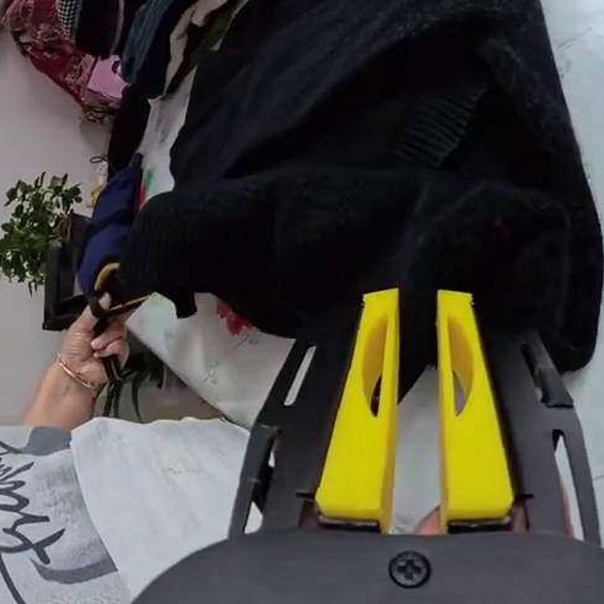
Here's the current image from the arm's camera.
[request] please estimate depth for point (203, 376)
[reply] Its depth is about 59.3 centimetres.
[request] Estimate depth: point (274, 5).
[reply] 44.3 centimetres.
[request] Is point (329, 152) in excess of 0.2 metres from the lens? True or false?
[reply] True
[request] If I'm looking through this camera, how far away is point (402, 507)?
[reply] 26.0 centimetres, roughly.
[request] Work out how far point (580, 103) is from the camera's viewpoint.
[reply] 15.5 centimetres or so.
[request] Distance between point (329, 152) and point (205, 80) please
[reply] Straight line: 40.6 centimetres.
